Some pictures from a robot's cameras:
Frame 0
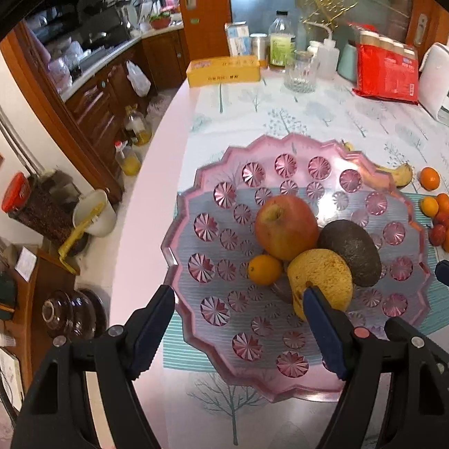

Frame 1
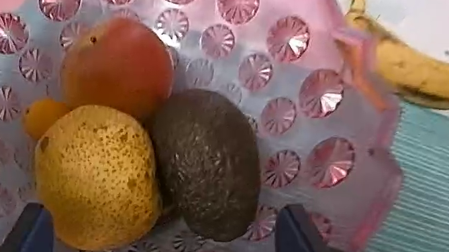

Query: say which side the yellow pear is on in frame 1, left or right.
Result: left
